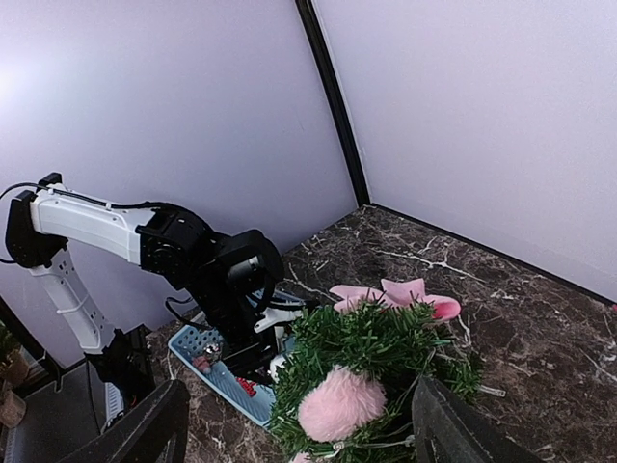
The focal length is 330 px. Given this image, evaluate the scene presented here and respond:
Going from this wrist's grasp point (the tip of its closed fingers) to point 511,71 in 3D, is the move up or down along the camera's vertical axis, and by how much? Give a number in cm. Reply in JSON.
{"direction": "up", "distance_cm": 31.1}

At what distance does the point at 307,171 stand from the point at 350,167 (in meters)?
0.14

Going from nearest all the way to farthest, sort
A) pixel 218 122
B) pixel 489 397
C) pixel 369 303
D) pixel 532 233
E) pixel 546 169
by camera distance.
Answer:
pixel 369 303, pixel 489 397, pixel 546 169, pixel 532 233, pixel 218 122

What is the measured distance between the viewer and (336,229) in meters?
0.88

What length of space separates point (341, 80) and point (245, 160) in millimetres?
332

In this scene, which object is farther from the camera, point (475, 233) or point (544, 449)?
point (475, 233)

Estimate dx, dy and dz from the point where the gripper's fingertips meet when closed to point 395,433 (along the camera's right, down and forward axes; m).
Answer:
(0.065, 0.085, 0.096)

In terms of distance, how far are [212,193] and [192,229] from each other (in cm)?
39.9

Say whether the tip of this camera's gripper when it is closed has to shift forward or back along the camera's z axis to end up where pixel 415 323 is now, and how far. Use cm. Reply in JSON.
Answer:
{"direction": "forward", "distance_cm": 12.6}

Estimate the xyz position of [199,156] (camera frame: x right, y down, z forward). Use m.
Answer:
(-0.233, -0.175, 0.729)

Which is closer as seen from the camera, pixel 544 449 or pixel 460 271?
pixel 544 449

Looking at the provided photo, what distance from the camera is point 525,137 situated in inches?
17.82

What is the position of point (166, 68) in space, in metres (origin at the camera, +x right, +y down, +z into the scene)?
(-0.295, -0.361, 0.629)

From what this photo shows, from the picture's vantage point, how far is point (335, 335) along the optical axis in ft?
0.69

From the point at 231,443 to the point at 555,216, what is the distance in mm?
661

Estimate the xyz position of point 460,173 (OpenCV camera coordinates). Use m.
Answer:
(0.336, -0.123, 0.628)

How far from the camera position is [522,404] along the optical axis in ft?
1.10

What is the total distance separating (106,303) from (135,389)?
0.25 meters

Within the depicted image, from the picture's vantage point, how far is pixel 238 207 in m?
0.82

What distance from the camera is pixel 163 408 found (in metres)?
0.08

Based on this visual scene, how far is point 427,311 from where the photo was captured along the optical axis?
220 millimetres

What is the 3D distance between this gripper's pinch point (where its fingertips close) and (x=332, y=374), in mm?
119

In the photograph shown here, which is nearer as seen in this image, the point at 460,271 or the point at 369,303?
the point at 369,303

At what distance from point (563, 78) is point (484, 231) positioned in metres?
0.37

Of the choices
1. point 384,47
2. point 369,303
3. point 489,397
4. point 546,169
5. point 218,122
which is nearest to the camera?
point 369,303

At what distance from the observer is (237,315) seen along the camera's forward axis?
1.351ft

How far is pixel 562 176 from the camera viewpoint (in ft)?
1.38
